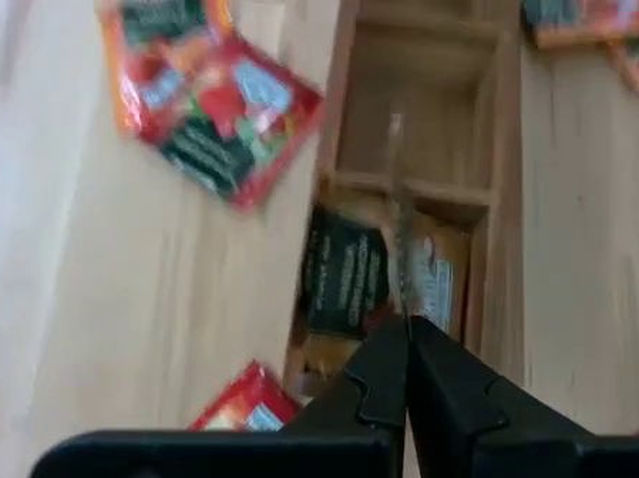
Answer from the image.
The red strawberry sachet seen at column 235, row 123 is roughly 6.3 centimeters across.
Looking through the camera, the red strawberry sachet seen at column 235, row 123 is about 22.7 centimeters away.
